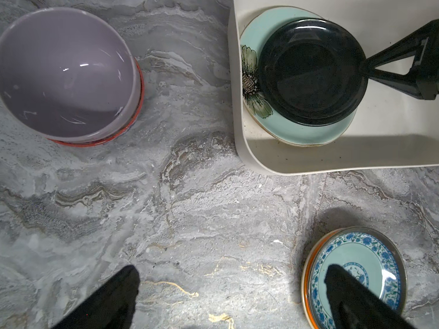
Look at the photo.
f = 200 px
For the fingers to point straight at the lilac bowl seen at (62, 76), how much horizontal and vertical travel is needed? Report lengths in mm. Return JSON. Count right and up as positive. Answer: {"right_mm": -184, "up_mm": 72}
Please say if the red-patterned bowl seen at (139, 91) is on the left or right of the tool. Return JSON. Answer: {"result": "left"}
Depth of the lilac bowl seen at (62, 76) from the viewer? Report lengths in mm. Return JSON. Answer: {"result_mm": 216}
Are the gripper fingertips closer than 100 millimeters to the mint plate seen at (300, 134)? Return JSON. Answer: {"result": false}
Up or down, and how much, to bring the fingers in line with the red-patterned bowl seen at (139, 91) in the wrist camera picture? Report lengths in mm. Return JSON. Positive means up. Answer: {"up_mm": 60}
